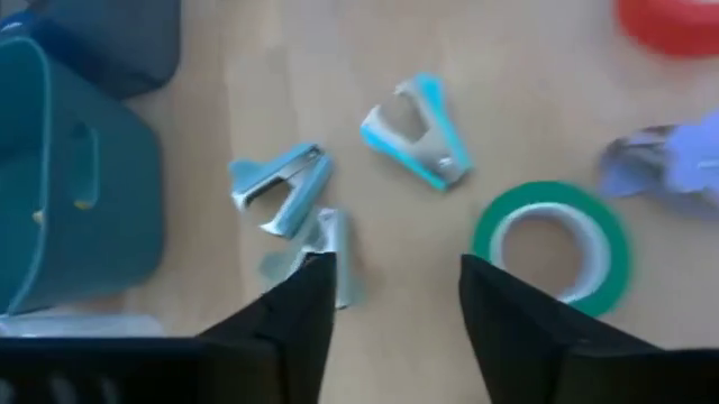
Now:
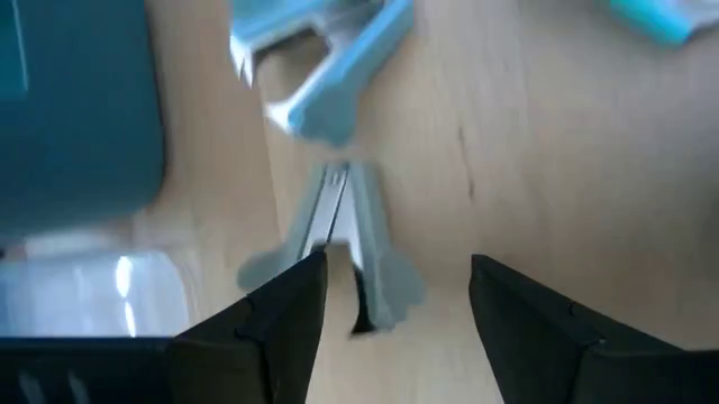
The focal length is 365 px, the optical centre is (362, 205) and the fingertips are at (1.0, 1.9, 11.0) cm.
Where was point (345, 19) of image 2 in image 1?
[300, 171]
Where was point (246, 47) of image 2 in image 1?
[242, 197]
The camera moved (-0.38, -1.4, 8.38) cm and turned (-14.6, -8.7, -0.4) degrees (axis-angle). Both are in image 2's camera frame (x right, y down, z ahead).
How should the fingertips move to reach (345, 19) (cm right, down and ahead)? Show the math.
Match in image 1: (300, 171)
Lens distortion: small
With the camera's turn undone = (300, 171) rotated by (14.6, 8.7, 0.4) degrees = (355, 74)
Disparity in y = 74 - 19 = 55 px
Pixels from centre = 74 - 205 = -131 px
Depth = (focal length * move down - pixels from centre * move ahead) / disparity = (365 * (-1.4) - (-131) * 8.38) / 55 = (-511 - (-1097.78)) / 55 = 586.78 / 55 = 10.7 cm
Right of the camera = (x - centre x) * depth / focal length = (345 - 362) * 10.7 / 365 = -0.5 cm
Down from the camera = (y - centre y) * depth / focal length = (19 - 205) * 10.7 / 365 = -5.5 cm
Offset = (right, down, depth) - fingertips = (-0.5, -5.5, 10.7) - (1.0, 1.9, 11.0) = (-1.5, -7.4, -0.3) cm
Is that point where the fingertips would close? no
